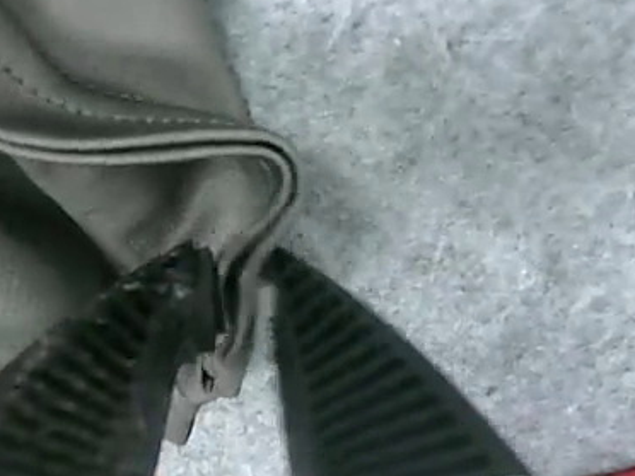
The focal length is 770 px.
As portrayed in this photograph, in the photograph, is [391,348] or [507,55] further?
[507,55]

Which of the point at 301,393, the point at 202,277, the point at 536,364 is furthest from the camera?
the point at 536,364

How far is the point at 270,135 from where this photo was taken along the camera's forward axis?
0.136 meters

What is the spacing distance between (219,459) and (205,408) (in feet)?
0.057

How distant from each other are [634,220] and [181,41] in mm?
96

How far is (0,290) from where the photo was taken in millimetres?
120

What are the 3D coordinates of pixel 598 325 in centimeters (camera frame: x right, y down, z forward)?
(6.0, 1.8, 17.4)

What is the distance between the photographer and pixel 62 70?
11.6 cm

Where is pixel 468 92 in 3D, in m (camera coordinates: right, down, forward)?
(0.027, -0.026, 0.141)

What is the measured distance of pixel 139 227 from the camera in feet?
0.467

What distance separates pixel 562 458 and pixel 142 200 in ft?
0.413

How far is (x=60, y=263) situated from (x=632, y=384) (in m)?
0.131

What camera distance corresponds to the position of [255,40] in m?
0.135

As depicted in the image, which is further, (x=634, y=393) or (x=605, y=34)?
(x=634, y=393)

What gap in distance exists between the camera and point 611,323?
17.4 centimetres

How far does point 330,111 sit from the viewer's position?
14.4 cm

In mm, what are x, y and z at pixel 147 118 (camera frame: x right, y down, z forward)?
(-27, -19, 123)

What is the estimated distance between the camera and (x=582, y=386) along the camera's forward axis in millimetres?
186

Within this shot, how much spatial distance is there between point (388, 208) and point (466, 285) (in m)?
0.026

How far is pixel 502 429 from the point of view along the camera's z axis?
19.5cm

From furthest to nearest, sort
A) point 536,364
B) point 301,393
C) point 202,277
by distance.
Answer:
point 536,364 → point 202,277 → point 301,393

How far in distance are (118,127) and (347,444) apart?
0.059 meters

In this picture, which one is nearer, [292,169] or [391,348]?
[391,348]
